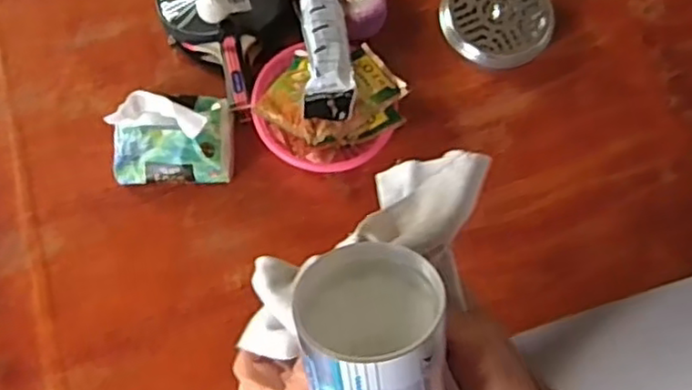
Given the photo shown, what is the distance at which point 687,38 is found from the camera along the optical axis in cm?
90.4

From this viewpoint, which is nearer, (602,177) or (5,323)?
(5,323)

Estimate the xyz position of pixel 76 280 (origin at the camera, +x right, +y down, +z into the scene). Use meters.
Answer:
(-0.314, 0.099, 0.777)

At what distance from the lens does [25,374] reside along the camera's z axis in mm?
754

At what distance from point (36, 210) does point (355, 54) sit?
430 mm

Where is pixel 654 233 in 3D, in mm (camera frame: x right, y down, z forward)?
(380, 48, 825)

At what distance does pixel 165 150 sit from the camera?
77.8cm

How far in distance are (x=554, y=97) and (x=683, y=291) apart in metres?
0.561

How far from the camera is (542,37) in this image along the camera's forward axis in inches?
33.82

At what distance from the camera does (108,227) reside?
79.7cm

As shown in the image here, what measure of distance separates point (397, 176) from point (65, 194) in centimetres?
56.5

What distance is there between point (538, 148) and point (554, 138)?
2.4 centimetres

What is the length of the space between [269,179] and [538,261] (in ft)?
1.145

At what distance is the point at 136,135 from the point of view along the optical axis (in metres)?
0.774

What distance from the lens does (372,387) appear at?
273 mm

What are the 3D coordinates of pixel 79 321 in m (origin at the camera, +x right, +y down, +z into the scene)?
(-0.305, 0.144, 0.766)

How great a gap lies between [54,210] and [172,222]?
14.6 cm

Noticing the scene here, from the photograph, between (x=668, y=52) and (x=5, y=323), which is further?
(x=668, y=52)

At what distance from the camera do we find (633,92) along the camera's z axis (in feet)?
2.849

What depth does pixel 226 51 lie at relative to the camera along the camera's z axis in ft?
2.698

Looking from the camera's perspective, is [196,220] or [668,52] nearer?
[196,220]
